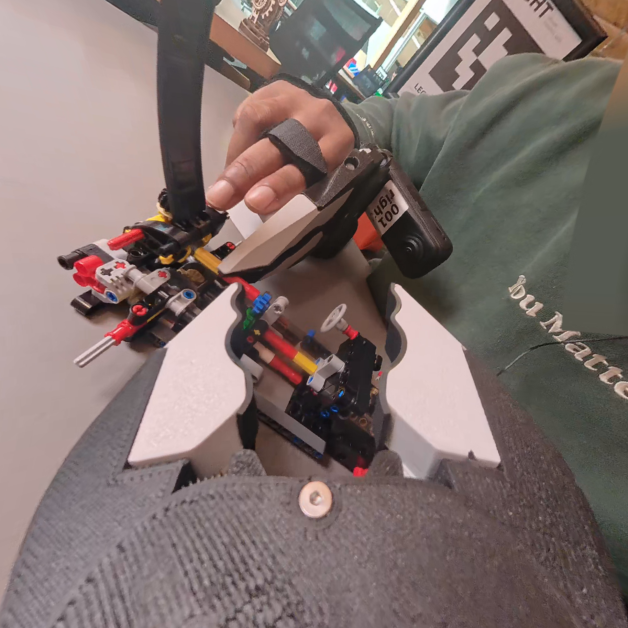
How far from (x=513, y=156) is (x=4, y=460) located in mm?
408

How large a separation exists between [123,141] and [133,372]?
20.2cm

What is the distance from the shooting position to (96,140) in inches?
8.18

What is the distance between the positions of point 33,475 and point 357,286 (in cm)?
29.0

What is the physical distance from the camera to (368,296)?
0.34 meters

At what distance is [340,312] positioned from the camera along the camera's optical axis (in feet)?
0.56

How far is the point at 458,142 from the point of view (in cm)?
29.3

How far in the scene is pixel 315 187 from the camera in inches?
6.32

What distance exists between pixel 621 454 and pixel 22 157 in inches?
17.28

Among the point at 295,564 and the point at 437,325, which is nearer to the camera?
the point at 295,564

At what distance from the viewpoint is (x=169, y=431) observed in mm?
66

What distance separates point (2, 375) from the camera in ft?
0.36

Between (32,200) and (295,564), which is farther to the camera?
(32,200)

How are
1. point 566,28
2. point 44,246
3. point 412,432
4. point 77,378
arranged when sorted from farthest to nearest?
point 566,28 > point 44,246 > point 77,378 > point 412,432

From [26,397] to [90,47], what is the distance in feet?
1.16

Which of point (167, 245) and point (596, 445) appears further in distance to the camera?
point (596, 445)

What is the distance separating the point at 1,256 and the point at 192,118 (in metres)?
0.11

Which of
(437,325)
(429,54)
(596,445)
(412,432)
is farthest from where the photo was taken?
(429,54)

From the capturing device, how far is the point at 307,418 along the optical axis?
0.17 meters

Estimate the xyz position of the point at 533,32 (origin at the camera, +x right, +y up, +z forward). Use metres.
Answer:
(0.413, 0.526, 0.504)

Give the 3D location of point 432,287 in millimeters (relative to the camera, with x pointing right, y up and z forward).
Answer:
(134, 30, 307)

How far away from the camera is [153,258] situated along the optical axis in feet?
0.47

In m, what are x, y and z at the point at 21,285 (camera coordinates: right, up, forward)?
(-0.133, 0.013, 0.129)
